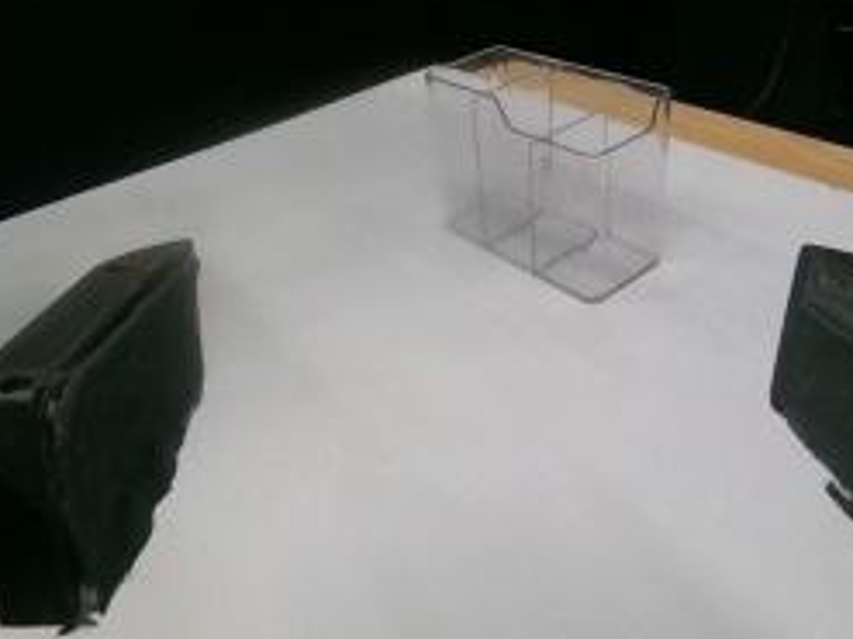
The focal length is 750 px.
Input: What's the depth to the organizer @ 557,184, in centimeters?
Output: 37.4
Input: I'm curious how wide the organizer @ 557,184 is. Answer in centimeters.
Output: 13.0
